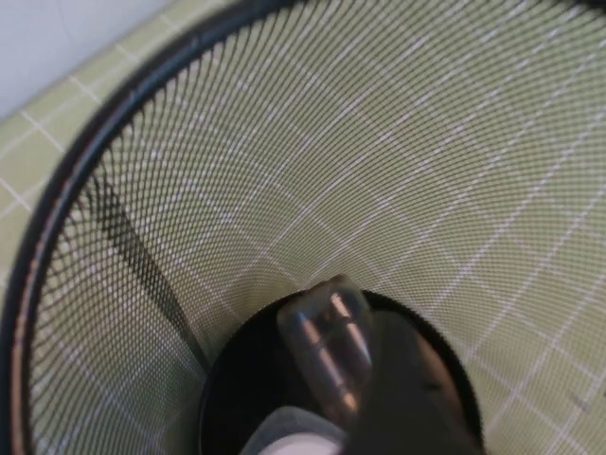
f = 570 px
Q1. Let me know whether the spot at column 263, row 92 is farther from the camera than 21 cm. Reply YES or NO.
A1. YES

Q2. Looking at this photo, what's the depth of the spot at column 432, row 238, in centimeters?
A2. Its depth is about 45.4 cm.

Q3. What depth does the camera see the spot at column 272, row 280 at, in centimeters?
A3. Estimated at 43.4 cm.

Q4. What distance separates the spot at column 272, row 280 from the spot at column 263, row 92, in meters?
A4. Estimated: 0.173 m.

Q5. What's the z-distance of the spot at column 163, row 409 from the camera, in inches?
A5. Estimated at 15.5 in.

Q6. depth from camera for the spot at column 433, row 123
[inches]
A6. The camera is 19.5 in from the spot at column 433, row 123.

